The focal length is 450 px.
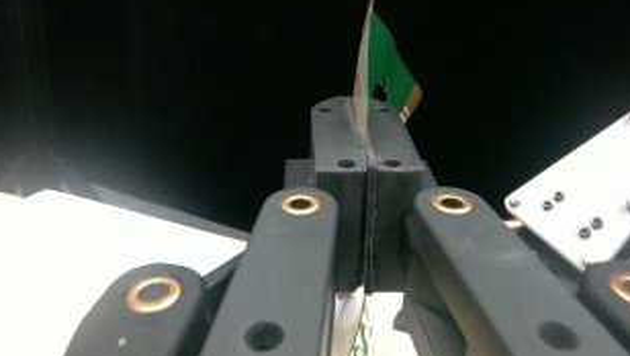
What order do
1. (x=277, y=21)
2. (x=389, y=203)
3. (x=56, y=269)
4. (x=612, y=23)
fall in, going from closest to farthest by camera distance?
(x=389, y=203)
(x=56, y=269)
(x=612, y=23)
(x=277, y=21)

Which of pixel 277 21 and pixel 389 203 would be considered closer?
pixel 389 203

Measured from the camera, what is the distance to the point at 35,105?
1281 mm

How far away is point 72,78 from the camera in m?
1.37

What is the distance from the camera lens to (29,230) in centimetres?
39.7

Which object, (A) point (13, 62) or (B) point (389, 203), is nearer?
(B) point (389, 203)

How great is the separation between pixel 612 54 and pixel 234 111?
93.0 centimetres

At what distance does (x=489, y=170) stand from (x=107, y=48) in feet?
3.71

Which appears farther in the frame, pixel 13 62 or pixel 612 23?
pixel 13 62

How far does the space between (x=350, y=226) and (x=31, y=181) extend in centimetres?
155.7

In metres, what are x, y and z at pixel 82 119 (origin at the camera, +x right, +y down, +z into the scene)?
(-0.741, -0.188, 1.420)

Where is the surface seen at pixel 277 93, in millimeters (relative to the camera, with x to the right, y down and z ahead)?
(-101, -230, 1191)

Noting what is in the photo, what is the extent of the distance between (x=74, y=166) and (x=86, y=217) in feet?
3.91

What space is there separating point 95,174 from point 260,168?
61.0 centimetres

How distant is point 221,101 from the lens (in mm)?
1252

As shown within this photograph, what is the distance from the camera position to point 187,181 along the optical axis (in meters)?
1.39

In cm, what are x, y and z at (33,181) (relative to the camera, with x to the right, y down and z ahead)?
(-86.6, 0.8, 137.8)

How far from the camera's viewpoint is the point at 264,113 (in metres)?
1.22

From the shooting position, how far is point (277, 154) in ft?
4.12

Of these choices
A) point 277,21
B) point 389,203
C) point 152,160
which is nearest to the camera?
point 389,203

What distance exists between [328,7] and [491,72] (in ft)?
1.38

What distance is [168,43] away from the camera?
4.074 feet

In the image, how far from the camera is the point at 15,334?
0.29 metres
